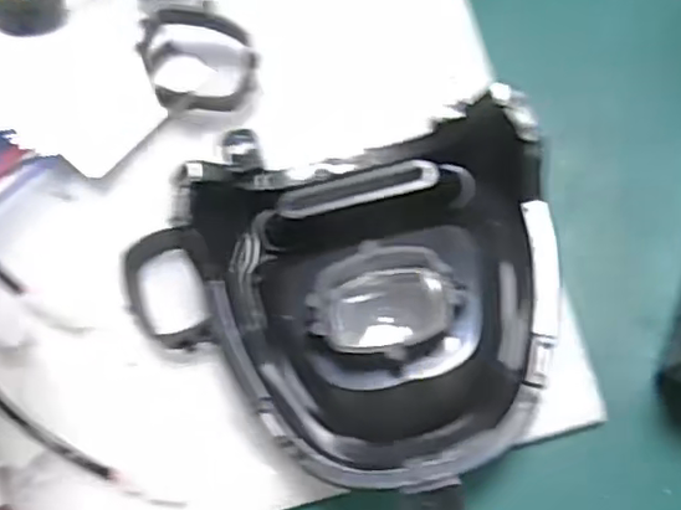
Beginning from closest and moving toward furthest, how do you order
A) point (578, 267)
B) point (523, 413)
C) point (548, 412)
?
1. point (523, 413)
2. point (548, 412)
3. point (578, 267)

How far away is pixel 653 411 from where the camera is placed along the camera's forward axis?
301mm

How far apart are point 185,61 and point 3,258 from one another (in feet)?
0.379

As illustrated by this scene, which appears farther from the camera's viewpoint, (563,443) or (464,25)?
(464,25)

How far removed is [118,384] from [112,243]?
0.205ft

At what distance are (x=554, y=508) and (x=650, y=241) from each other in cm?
12.0

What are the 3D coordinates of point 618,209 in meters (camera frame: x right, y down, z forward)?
(0.119, -0.019, 0.326)

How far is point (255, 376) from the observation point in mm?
275

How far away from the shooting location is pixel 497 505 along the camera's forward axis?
304 mm

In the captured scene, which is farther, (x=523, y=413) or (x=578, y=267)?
(x=578, y=267)

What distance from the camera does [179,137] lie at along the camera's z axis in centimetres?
35.0

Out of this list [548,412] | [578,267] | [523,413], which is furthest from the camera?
[578,267]

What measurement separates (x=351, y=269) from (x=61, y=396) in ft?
0.449

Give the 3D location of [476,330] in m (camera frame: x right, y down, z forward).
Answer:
(0.050, 0.028, 0.278)

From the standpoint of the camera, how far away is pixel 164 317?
33.1 cm

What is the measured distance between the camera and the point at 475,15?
1.149 ft

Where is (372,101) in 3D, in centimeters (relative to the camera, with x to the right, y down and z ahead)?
(1.5, -6.6, 34.7)

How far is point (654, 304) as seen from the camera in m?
0.315

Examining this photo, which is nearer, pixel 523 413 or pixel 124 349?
pixel 523 413

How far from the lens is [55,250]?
13.32 inches

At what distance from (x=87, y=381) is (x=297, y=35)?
179 millimetres

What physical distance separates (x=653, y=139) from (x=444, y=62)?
0.096 m

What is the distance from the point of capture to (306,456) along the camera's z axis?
26.4cm
